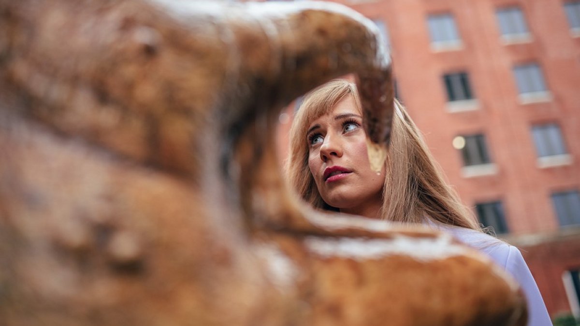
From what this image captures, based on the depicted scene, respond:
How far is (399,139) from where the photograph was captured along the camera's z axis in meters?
2.55

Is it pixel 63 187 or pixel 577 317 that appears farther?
pixel 577 317

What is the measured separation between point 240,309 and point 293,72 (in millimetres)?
331

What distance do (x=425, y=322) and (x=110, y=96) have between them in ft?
1.68

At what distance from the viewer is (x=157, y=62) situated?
73 cm

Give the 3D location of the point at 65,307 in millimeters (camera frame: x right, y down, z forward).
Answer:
(-255, 165, 671)

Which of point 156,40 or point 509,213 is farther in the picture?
point 509,213

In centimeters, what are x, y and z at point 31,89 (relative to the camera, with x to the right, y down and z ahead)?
(-32, -9, 73)

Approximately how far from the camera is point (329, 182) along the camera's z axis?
7.78 feet

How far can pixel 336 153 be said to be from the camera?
2342 mm

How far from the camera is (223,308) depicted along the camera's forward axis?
2.27 ft

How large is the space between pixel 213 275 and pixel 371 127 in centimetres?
45

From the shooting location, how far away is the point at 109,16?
0.75 m

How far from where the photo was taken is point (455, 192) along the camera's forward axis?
283 cm

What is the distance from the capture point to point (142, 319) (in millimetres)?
676

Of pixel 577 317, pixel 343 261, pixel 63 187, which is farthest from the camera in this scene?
pixel 577 317

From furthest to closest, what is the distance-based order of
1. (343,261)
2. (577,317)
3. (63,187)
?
(577,317)
(343,261)
(63,187)

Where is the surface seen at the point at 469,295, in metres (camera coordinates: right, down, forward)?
(0.26, 0.19, 0.84)

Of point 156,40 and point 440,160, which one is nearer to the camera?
point 156,40

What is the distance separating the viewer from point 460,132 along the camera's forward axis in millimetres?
20281

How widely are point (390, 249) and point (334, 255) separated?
91 millimetres

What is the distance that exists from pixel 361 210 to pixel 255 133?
178 centimetres

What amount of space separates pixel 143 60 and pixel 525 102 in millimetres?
21519
